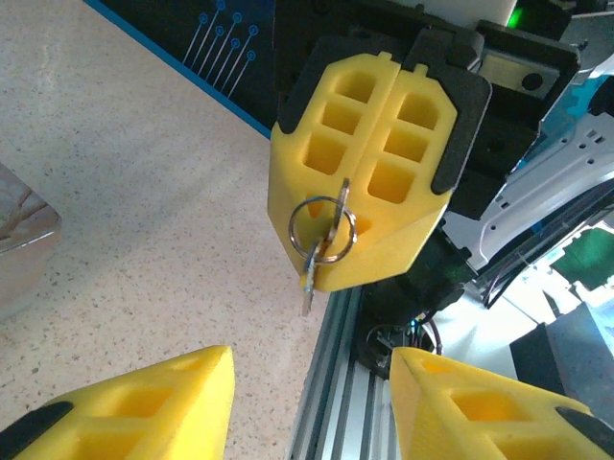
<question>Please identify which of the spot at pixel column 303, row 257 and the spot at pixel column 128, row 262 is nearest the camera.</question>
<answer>The spot at pixel column 303, row 257</answer>
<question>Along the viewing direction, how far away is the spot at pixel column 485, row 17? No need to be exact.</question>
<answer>12 cm</answer>
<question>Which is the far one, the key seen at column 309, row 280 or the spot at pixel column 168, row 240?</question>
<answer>The spot at pixel column 168, row 240</answer>
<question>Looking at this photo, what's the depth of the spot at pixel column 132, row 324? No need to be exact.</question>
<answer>30 cm</answer>
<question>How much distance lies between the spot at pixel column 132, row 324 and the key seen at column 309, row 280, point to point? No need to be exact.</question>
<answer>26 cm</answer>
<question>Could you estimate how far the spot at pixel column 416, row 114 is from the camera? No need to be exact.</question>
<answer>11 cm</answer>
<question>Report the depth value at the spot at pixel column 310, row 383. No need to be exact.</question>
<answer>37 cm</answer>
